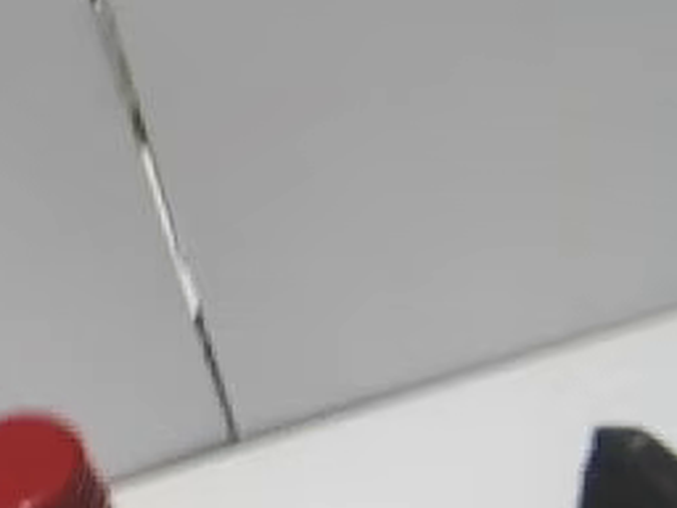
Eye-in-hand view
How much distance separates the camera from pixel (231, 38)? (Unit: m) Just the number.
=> 0.410
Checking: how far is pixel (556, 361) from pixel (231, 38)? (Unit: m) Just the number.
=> 0.225
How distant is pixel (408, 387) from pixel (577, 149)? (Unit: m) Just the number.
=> 0.131
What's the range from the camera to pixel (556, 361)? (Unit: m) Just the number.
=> 0.560
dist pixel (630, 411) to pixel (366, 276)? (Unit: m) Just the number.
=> 0.125
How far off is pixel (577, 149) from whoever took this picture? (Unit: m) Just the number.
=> 0.486
